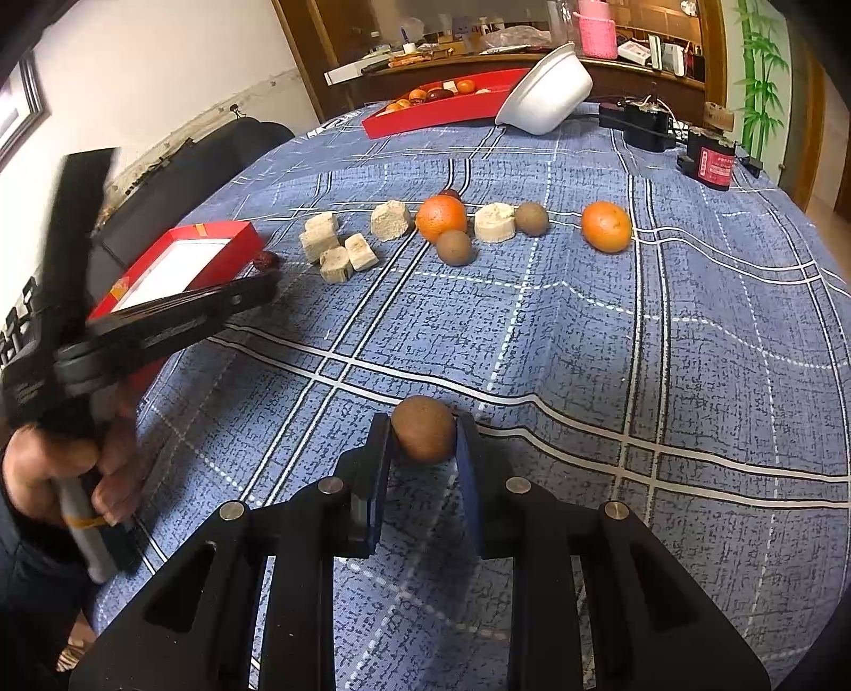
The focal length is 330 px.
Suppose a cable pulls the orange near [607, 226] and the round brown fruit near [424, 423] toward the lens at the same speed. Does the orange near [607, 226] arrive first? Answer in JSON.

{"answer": "no"}

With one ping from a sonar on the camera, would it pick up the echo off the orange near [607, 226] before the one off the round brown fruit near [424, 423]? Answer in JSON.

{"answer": "no"}

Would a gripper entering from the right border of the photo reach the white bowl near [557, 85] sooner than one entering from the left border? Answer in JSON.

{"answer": "yes"}

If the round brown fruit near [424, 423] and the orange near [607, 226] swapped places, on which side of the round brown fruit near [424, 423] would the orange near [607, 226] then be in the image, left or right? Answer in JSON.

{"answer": "left"}

